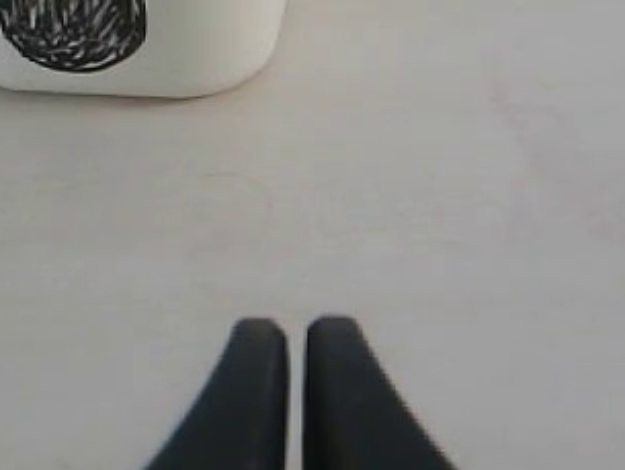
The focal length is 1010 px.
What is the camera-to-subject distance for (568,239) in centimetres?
39.9

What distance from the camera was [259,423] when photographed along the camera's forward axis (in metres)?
0.092

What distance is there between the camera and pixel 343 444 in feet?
0.295

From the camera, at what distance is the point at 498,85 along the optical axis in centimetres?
48.2

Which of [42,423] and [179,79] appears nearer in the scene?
[42,423]

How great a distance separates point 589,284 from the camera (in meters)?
0.380

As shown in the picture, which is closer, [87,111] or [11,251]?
[11,251]

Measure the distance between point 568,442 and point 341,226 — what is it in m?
0.124

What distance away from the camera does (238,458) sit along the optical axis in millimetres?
87

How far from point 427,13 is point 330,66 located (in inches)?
2.89

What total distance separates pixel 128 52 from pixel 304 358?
1.197 ft

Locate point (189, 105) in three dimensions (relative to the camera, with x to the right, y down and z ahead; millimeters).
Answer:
(-58, -61, 473)

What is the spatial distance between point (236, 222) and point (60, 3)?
0.126m

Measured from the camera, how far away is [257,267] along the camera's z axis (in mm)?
389

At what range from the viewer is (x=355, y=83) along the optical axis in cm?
48.4

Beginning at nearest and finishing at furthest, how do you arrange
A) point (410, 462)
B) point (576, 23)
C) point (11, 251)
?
1. point (410, 462)
2. point (11, 251)
3. point (576, 23)

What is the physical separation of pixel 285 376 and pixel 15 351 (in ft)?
0.916

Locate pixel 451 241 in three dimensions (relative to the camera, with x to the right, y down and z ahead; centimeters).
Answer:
(5.5, 0.2, 39.9)

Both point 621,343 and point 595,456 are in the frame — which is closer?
point 595,456

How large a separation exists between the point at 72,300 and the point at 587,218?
20.3cm

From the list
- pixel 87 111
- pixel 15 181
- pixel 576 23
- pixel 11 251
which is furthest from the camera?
pixel 576 23

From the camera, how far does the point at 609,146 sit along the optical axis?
44.3 centimetres

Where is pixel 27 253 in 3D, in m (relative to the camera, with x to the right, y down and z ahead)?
(-0.111, 0.007, 0.398)
